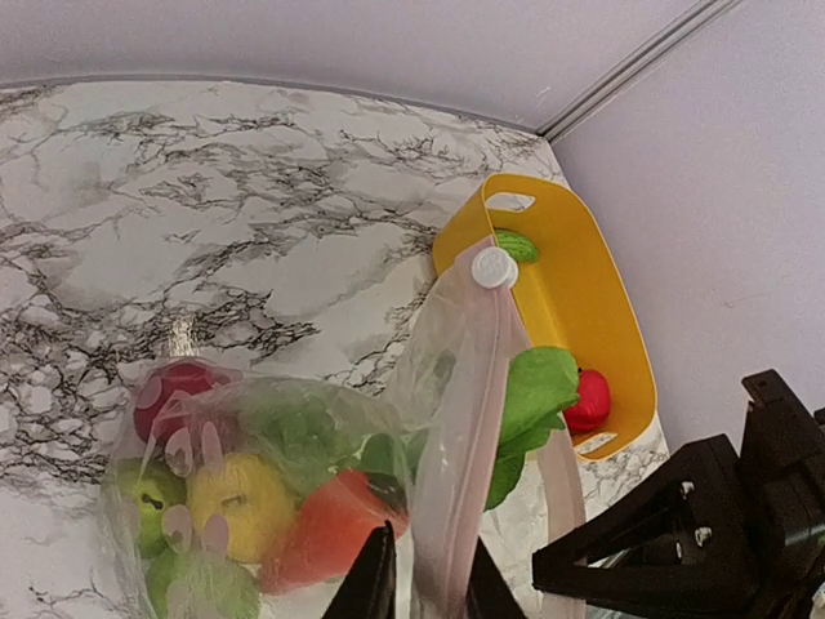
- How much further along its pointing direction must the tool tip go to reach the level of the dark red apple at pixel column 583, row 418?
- approx. 31.9 cm
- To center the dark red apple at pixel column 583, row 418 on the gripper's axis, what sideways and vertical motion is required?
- right by 18.7 cm / down by 21.5 cm
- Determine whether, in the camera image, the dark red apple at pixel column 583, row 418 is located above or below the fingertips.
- above
